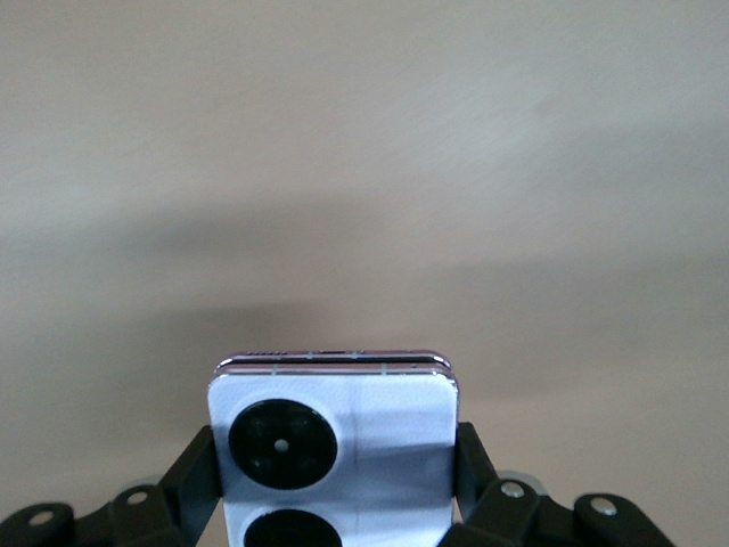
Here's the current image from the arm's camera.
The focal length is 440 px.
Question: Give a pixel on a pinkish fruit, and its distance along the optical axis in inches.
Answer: No pinkish fruit in view.

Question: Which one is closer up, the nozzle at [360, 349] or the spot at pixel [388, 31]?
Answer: Nozzle not found.

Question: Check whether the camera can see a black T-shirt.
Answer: No.

Question: What is the depth value of the spot at pixel [141, 27]? (in inches)
Answer: 9.7

